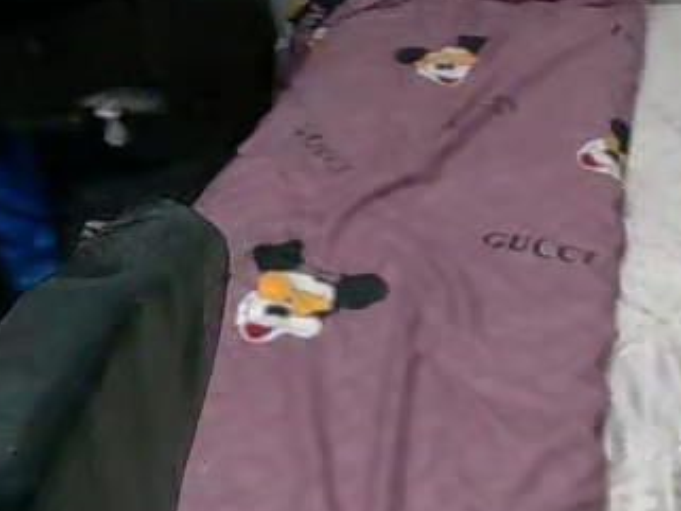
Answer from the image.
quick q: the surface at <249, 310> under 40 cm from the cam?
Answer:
no
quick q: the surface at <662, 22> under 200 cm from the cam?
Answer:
yes
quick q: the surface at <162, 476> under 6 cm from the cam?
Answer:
no
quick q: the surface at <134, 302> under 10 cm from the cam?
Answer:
yes
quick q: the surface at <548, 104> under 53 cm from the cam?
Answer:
no
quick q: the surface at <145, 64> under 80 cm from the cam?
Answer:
no
